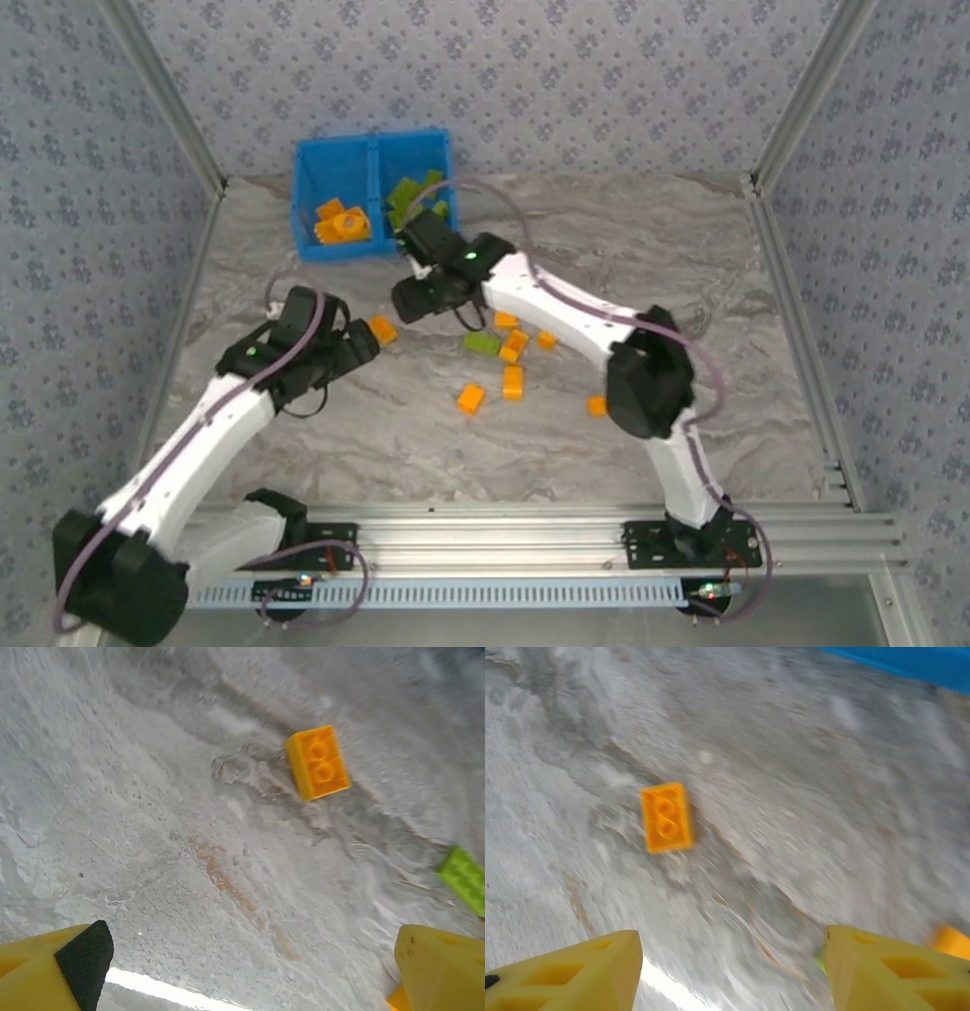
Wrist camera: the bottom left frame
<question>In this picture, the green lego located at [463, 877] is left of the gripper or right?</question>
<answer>Right for the green lego located at [463, 877].</answer>
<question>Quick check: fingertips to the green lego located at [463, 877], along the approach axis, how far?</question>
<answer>148 millimeters along the approach axis.</answer>
